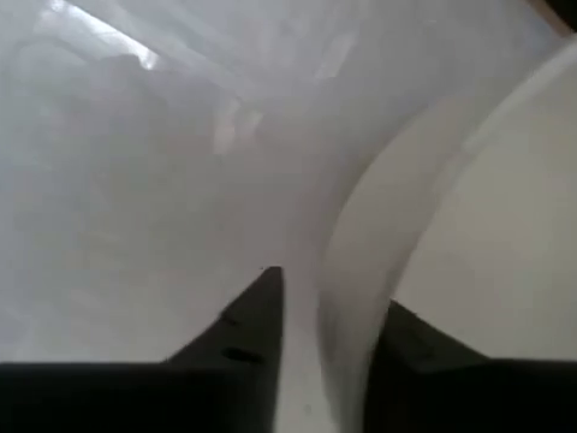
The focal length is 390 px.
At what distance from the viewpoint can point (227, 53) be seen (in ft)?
0.406

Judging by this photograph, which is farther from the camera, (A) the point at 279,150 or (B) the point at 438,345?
(A) the point at 279,150

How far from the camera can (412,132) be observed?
0.508 ft

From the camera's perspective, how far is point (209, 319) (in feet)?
0.469

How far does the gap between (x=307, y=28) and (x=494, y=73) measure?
3.39 inches

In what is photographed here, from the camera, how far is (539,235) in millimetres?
162

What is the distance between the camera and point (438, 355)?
61 mm

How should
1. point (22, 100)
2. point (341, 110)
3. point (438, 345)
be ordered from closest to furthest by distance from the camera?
point (438, 345) → point (22, 100) → point (341, 110)

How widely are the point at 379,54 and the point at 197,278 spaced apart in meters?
0.105

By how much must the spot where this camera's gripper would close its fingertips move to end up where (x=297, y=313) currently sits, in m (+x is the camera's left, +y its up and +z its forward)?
(0.001, -0.020, 0.046)

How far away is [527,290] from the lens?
0.169m

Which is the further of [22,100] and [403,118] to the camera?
[403,118]

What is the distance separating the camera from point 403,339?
0.217ft

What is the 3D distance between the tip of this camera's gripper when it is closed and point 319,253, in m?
0.045

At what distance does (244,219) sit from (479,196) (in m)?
0.093

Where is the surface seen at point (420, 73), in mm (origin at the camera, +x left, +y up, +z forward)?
(-51, 55, 153)

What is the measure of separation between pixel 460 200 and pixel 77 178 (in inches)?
5.51

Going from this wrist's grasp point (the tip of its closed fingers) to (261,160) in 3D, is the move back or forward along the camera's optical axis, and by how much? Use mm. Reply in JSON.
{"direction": "forward", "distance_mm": 27}

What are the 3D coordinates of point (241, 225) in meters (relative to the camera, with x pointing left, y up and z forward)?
(0.017, -0.003, 0.140)

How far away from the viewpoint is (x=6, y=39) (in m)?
0.102

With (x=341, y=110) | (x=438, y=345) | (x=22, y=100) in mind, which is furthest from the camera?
(x=341, y=110)

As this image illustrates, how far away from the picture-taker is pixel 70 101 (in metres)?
0.111

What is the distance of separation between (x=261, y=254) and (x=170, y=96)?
6.3cm

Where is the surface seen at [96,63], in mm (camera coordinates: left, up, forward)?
(57, 45, 111)

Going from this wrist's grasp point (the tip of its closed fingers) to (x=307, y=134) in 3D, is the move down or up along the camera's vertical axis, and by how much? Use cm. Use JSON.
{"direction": "up", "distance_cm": 4.8}

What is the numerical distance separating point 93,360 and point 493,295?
6.32 inches
